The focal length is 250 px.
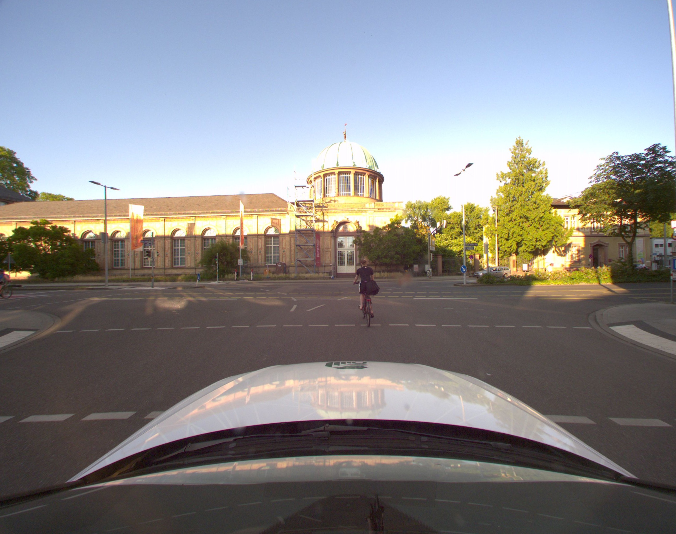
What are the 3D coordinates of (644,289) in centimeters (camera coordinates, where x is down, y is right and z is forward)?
(137, 1756, 1471)

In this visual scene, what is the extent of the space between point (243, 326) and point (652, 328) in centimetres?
1024

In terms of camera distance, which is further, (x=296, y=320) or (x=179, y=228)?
(x=179, y=228)

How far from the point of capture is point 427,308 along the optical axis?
9.39 meters

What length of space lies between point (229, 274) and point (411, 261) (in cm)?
2383

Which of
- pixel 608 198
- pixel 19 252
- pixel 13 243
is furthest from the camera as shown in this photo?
pixel 13 243

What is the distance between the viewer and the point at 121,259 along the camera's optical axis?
1683 inches

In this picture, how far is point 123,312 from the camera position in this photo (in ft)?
32.4

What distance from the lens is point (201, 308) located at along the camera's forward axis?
33.5 ft

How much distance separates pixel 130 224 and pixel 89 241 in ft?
43.6

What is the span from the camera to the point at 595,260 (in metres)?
38.7

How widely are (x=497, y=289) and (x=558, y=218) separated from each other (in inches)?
984

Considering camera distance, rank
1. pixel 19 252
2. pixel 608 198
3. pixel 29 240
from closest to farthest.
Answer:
pixel 608 198, pixel 19 252, pixel 29 240

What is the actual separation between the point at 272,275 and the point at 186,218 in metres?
18.1

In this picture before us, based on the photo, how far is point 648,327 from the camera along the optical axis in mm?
6200

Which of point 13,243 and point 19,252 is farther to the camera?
point 13,243

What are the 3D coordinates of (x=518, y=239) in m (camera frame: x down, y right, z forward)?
(-3.57, 24.60, 35.44)

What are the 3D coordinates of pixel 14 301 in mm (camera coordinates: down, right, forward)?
(1971, -18438, 14197)

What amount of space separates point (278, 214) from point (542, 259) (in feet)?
133

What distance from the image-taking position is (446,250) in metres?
37.3

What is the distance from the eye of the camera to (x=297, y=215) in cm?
3461

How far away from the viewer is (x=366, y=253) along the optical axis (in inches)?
1245
